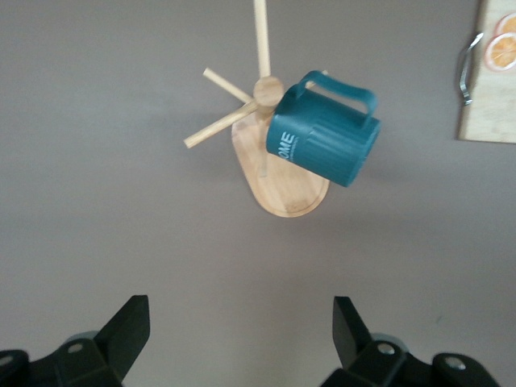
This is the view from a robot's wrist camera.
Lining up the fingers on the cup @ (324, 139) means moving them 71 mm to the right and 105 mm up.
The approach-axis offset between the TCP and the cup @ (324, 139) is 144 mm.
